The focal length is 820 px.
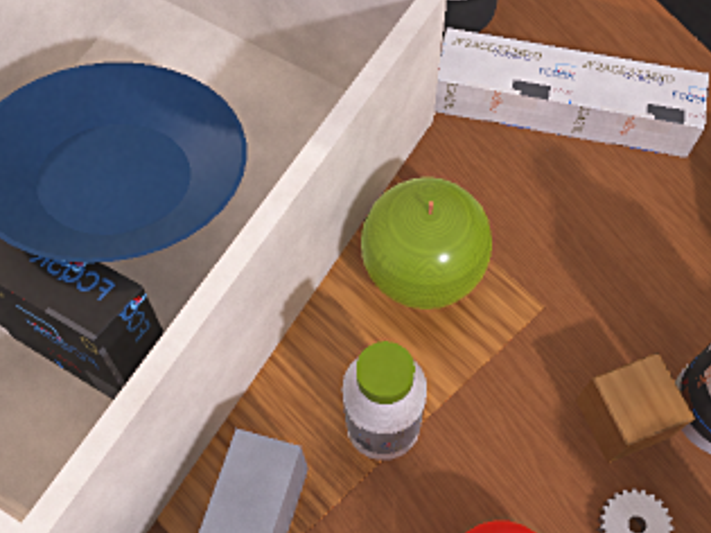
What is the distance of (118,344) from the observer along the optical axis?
43.1cm

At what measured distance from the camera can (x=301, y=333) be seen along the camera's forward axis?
531mm

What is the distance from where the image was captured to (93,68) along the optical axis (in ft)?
1.70

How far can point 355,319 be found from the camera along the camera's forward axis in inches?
21.07

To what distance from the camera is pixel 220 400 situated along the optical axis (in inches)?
18.92

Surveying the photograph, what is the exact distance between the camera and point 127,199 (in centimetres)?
47.8

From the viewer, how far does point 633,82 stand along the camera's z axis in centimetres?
57.6

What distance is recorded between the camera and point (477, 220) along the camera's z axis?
49.2cm
